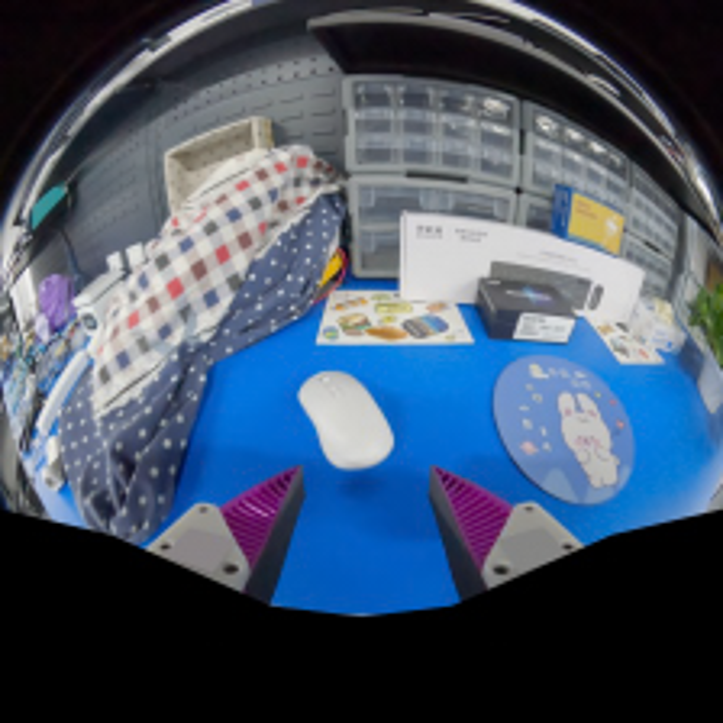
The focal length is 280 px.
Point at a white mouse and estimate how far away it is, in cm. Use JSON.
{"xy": [353, 434], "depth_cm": 23.7}
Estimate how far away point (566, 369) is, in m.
0.311
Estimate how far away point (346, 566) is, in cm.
16.8
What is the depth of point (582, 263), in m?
0.347
